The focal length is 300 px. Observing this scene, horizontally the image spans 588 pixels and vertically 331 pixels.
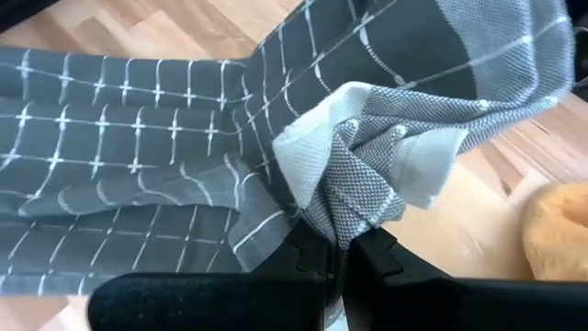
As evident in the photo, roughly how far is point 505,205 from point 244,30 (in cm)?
30.3

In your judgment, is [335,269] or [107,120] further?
[107,120]

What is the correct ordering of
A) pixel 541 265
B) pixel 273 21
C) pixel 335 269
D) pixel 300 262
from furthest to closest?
1. pixel 273 21
2. pixel 541 265
3. pixel 335 269
4. pixel 300 262

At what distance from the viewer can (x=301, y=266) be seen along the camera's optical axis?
0.062 metres

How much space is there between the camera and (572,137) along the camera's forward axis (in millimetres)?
276

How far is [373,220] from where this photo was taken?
0.267 ft

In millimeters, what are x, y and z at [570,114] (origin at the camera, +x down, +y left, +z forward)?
(-53, -265, 285)

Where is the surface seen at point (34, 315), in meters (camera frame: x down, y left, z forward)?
(0.109, 0.195, 0.219)

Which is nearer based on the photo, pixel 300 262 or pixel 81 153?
pixel 300 262

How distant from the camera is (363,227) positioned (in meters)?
0.081

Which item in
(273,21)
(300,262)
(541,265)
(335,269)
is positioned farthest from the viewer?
(273,21)

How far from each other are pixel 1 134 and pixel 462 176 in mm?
380

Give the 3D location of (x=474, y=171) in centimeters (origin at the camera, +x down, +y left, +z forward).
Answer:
(0.2, -15.9, 26.4)

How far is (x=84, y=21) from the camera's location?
321 millimetres

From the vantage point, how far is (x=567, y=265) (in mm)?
201

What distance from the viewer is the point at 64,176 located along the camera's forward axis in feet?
0.750

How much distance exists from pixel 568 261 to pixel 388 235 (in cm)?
21.1

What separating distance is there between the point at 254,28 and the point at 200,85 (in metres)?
0.100

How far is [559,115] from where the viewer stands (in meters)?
0.284

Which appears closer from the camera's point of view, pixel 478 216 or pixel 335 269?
pixel 335 269

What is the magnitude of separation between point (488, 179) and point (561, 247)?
72mm

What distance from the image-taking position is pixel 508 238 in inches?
9.58
